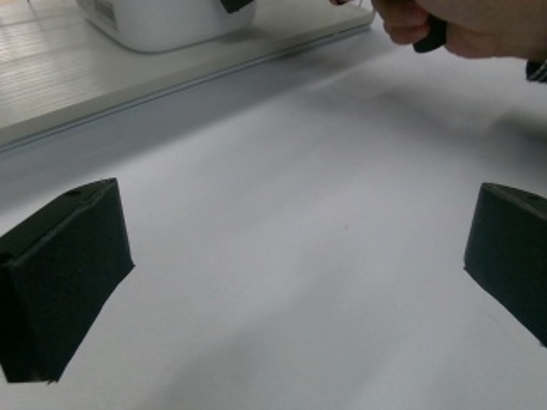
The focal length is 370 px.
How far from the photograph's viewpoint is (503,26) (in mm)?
220

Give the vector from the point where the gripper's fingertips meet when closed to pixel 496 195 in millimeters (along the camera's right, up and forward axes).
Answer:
(43, 4, -25)

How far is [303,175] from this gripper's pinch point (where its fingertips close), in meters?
0.108

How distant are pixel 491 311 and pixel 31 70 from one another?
290mm

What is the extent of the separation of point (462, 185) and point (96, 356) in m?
0.215

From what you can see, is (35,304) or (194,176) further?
(194,176)

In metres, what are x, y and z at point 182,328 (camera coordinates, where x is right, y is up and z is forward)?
(-0.036, -0.049, 0.147)

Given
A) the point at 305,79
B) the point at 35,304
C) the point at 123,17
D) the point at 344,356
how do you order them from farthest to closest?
the point at 305,79, the point at 123,17, the point at 344,356, the point at 35,304

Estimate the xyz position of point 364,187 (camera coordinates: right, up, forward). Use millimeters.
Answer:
(53, 10, 217)

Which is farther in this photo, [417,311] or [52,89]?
[52,89]

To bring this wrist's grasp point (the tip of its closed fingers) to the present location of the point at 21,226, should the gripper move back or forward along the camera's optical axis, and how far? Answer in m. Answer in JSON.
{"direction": "back", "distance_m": 0.042}

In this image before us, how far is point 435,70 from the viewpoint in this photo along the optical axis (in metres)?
0.330

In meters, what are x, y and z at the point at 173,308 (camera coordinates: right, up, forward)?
(-0.041, -0.043, 0.152)

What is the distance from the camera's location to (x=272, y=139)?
0.774 feet

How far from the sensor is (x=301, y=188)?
20.9 cm

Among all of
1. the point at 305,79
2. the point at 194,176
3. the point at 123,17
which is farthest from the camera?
the point at 305,79

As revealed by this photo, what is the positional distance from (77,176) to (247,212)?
92mm

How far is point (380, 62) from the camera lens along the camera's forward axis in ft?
1.076

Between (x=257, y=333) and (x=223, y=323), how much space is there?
0.047 ft

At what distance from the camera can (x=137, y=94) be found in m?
0.234

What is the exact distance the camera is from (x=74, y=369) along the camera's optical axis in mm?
132

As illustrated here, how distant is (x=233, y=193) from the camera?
20.0cm

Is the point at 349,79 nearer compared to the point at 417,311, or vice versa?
the point at 417,311

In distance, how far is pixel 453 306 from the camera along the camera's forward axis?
6.64 inches

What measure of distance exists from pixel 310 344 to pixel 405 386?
3.9cm

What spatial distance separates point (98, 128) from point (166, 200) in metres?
0.074

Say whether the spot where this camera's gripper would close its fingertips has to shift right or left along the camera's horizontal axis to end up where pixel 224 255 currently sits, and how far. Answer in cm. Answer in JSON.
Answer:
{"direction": "left", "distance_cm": 3.2}
